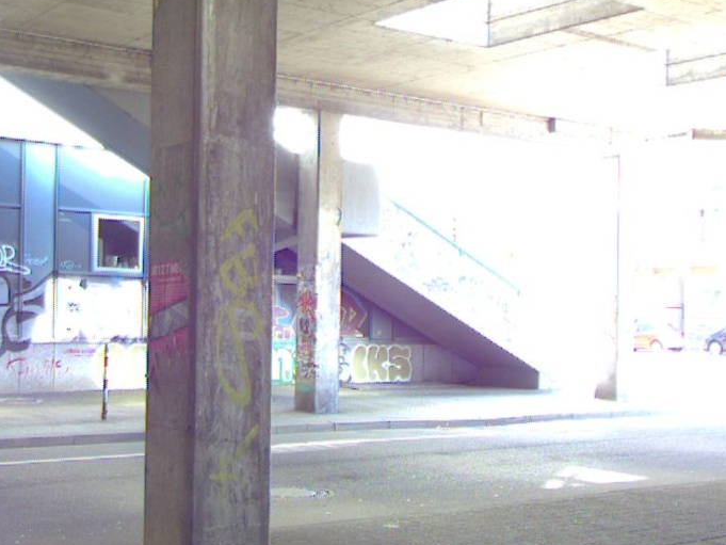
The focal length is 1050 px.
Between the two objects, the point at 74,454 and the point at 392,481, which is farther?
the point at 74,454

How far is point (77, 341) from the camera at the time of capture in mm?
17365

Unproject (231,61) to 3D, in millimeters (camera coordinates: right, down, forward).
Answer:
(-675, -1033, 5337)

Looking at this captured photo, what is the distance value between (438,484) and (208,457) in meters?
4.16

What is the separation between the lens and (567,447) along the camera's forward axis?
12095 mm

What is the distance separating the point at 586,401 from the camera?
1866 centimetres

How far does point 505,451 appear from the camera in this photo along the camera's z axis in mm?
11521

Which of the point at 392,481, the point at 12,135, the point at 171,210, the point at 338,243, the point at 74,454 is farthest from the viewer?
the point at 338,243

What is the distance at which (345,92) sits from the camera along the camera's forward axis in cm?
1649

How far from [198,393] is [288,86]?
1109 cm

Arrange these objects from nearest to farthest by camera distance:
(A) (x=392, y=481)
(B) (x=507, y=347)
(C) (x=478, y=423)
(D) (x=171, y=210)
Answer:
(D) (x=171, y=210) → (A) (x=392, y=481) → (C) (x=478, y=423) → (B) (x=507, y=347)

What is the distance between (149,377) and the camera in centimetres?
533

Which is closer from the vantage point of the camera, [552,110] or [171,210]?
[171,210]

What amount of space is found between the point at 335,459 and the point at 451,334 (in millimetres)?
11700

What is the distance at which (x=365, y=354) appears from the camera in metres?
21.5

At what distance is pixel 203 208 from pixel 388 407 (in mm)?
11052

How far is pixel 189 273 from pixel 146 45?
1211mm

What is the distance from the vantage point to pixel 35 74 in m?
14.6

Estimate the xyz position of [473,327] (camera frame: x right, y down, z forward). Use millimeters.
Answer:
(2066, 1041, 20997)

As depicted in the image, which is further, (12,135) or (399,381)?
(399,381)

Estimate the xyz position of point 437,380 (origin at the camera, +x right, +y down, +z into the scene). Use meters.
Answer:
(1.38, 2.01, 20.69)

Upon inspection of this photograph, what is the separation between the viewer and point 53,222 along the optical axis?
55.8 feet

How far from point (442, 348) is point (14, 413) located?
37.5ft
